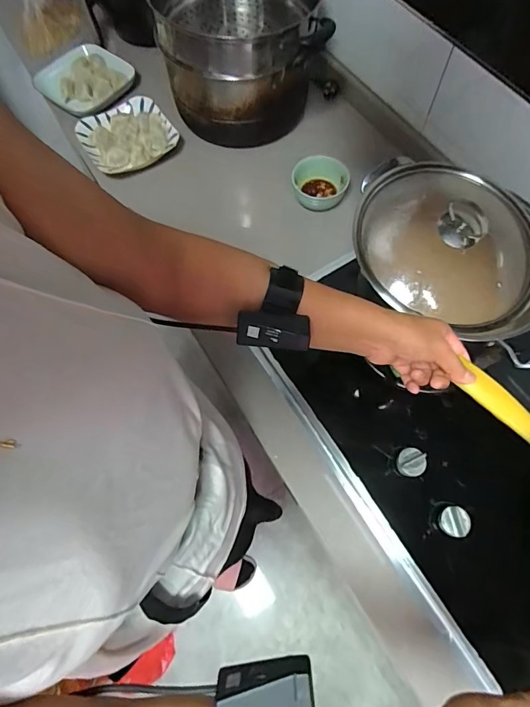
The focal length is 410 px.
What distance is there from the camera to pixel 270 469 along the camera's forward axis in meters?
1.264

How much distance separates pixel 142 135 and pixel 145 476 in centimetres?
78.9

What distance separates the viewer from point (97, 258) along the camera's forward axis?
31.4 cm

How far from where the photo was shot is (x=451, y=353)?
43.9cm

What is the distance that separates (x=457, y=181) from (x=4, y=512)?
635 mm

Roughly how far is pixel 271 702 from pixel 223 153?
3.050 ft

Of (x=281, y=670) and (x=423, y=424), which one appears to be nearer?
(x=281, y=670)

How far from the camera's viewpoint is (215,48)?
2.314 feet

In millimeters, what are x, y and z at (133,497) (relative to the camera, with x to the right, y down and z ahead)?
(-96, 105, 299)

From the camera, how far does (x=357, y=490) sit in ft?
1.984

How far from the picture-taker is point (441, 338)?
1.433ft

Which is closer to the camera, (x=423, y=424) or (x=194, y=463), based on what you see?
(x=194, y=463)

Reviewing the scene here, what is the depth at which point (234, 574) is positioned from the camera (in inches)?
48.50

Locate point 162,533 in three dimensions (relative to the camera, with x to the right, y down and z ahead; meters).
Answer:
(-0.079, 0.139, 0.316)

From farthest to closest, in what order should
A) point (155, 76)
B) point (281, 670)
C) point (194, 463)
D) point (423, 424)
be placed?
point (155, 76), point (423, 424), point (194, 463), point (281, 670)

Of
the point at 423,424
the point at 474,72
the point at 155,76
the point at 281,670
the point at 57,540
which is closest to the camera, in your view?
the point at 57,540

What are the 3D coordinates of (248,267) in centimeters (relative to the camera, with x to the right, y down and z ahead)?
(-1.6, -8.6, 41.2)

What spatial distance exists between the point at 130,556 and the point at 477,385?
0.385m

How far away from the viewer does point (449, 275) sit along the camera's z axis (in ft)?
2.158

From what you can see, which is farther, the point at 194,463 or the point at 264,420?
the point at 264,420

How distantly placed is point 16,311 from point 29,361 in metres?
0.031

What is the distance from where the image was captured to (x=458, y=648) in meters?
0.536

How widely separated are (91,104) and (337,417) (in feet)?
2.871
